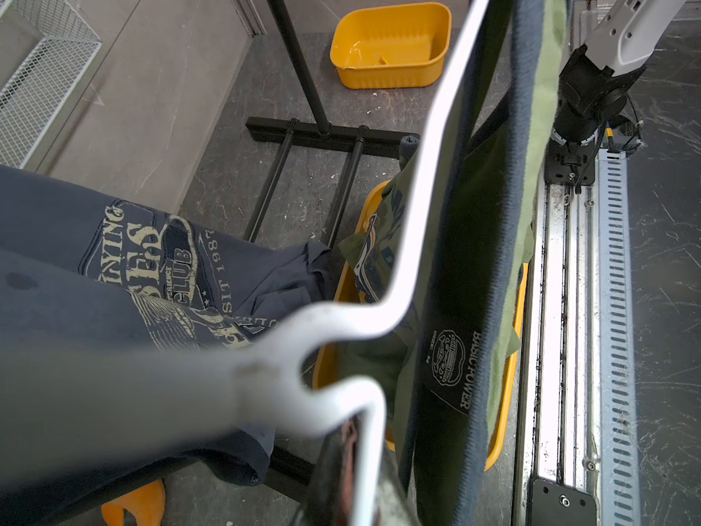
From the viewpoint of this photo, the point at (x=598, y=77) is 36 cm away.
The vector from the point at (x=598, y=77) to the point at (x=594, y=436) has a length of 43 cm.
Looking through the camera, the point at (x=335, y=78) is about 67 cm away.
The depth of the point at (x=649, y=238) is 44 cm.
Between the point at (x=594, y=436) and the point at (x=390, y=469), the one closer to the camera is the point at (x=390, y=469).
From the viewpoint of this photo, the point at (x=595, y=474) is 38 cm away.
